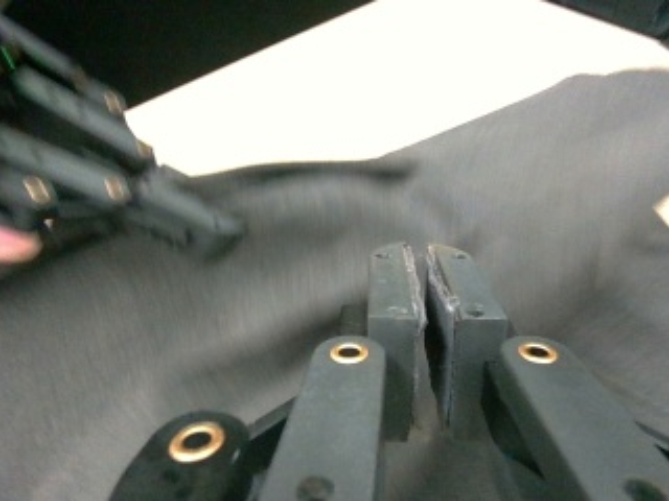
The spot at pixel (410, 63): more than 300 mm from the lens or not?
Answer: Yes
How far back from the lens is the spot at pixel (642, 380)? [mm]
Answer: About 203 mm from the camera.
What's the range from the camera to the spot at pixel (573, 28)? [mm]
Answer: Roughly 407 mm from the viewpoint.
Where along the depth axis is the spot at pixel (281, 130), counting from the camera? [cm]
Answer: Roughly 37.3 cm from the viewpoint.
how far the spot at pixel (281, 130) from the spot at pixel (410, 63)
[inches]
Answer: Around 5.4 in, point to point.
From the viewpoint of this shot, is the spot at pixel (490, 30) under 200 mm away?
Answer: No
